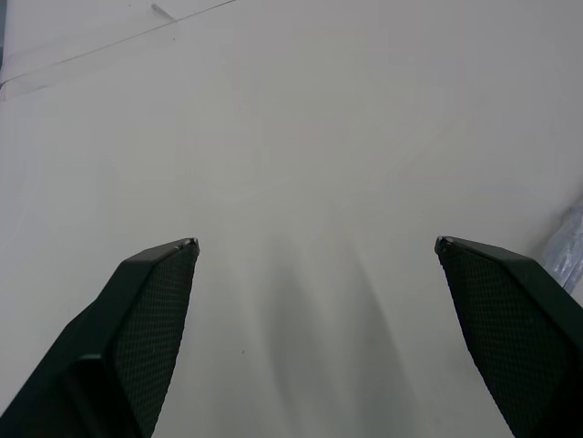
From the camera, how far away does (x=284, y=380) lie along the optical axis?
137 millimetres

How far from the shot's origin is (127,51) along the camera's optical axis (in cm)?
26.6

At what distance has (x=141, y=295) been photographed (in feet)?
0.21

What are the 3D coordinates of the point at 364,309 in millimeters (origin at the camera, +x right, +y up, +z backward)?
(31, -35, -142)

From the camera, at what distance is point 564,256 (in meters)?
0.14

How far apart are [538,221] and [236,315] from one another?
132 mm

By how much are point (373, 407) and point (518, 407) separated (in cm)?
6.8

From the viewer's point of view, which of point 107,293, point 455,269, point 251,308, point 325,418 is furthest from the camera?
point 251,308

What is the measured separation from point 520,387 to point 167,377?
71 millimetres

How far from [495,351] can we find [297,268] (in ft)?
0.30

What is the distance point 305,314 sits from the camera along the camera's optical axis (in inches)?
5.80

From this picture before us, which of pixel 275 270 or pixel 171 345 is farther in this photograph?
pixel 275 270

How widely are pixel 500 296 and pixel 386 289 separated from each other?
0.07 m

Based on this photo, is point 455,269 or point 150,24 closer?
point 455,269

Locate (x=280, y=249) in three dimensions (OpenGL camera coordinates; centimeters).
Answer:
(-0.4, -1.3, -16.2)

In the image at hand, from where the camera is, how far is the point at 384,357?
0.13 metres

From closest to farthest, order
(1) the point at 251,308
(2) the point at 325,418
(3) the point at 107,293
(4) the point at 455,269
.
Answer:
(3) the point at 107,293 < (4) the point at 455,269 < (2) the point at 325,418 < (1) the point at 251,308

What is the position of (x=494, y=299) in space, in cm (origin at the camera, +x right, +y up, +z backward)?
(4.3, -1.6, -7.3)

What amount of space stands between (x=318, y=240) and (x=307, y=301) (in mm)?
28

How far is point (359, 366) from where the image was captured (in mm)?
133

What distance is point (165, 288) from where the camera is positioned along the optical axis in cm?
7.6

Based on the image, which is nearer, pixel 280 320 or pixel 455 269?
pixel 455 269

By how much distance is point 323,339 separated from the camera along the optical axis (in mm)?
141
